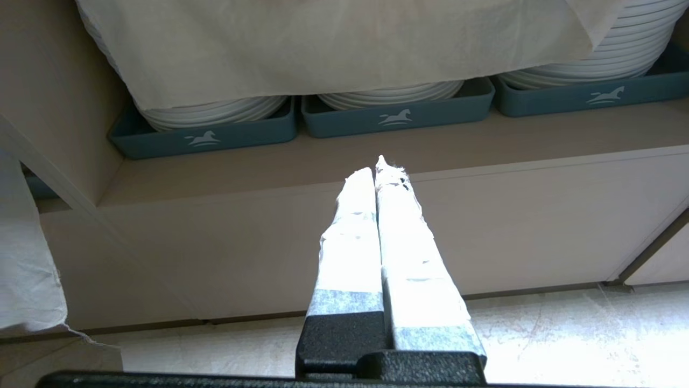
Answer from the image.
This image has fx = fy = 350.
The distance from the camera to the surface at (106, 303) exceeds that to the surface at (543, 248) by 9.6 centimetres.
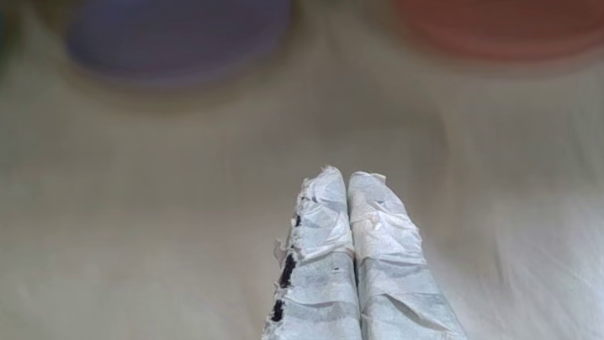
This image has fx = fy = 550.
The distance from the camera to the surface at (512, 39) exceeds that to the surface at (41, 317) by 6.8 centimetres.
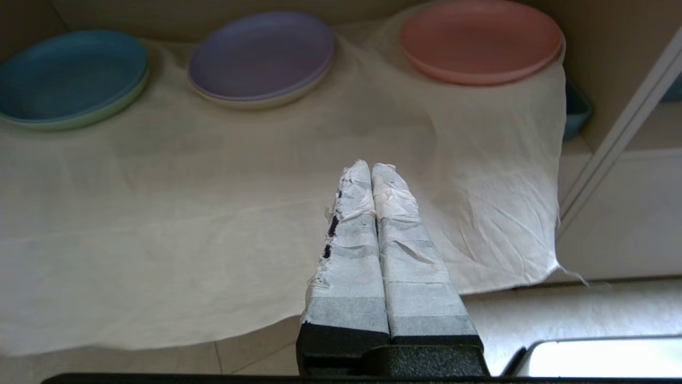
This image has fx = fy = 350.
The distance from the camera to the surface at (74, 30) exceeds that to the surface at (260, 258) by 20.6 centimetres.
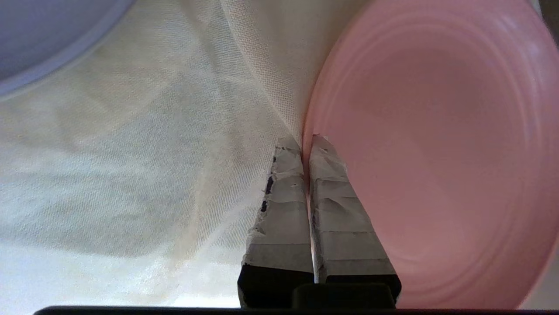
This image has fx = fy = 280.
The distance from the camera to the surface at (545, 234) exceeds that to the surface at (210, 36) by 5.3 centimetres.
